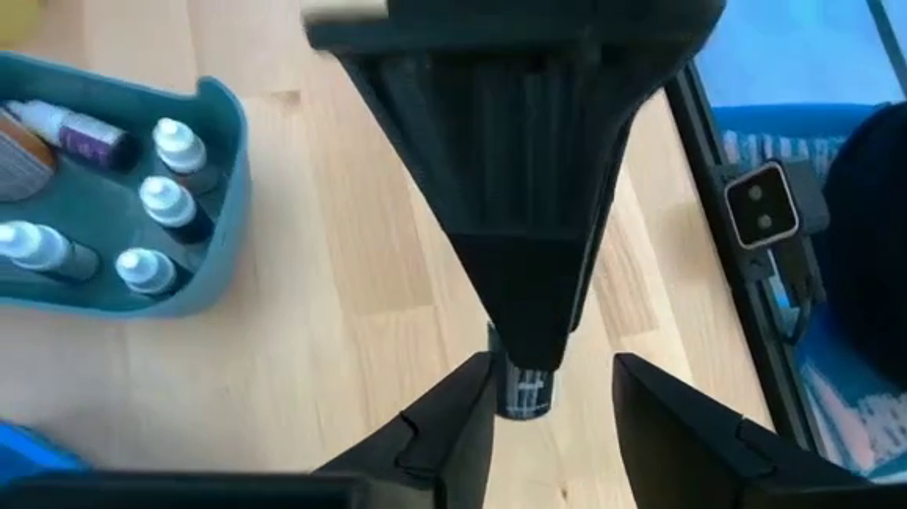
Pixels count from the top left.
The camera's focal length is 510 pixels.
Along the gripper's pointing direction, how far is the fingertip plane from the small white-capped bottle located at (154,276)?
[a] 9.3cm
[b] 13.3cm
a
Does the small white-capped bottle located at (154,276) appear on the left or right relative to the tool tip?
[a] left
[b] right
a
